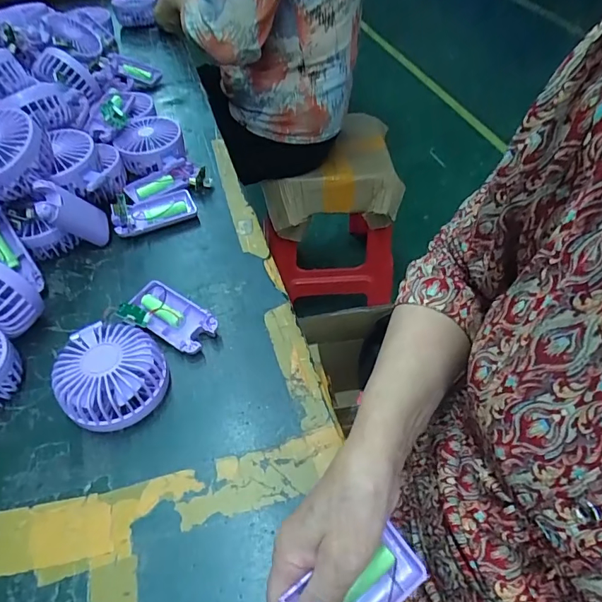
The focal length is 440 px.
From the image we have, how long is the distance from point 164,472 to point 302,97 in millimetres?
745

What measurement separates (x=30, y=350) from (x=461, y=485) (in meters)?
0.402

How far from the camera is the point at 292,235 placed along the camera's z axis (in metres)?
1.100

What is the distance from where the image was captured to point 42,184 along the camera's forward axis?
438 millimetres

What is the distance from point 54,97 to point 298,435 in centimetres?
45.9

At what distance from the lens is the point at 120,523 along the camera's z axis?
0.318 metres

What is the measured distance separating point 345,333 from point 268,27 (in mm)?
601

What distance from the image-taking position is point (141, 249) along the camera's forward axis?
0.509 meters

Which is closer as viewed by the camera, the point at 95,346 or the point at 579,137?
the point at 579,137

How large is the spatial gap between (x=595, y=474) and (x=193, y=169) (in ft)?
1.765

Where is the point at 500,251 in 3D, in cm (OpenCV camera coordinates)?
(13.2, -3.2, 29.5)

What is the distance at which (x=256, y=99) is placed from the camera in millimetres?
872

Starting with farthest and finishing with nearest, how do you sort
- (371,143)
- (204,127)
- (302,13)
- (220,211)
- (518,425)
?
(371,143) → (302,13) → (204,127) → (220,211) → (518,425)

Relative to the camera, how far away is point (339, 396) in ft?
4.011

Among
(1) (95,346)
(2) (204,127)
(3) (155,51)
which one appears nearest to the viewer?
(1) (95,346)

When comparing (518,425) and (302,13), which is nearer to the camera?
(518,425)

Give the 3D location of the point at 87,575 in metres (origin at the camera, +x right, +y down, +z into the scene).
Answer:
(-0.147, 0.188, 0.297)

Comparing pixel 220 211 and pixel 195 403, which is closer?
pixel 195 403

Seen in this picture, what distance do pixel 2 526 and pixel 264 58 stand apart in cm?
79.1

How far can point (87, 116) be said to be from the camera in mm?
610

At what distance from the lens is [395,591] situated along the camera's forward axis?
0.259m

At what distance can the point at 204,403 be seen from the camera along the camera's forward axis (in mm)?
379

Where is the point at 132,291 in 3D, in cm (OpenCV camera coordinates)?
(-17.6, -1.0, 46.1)
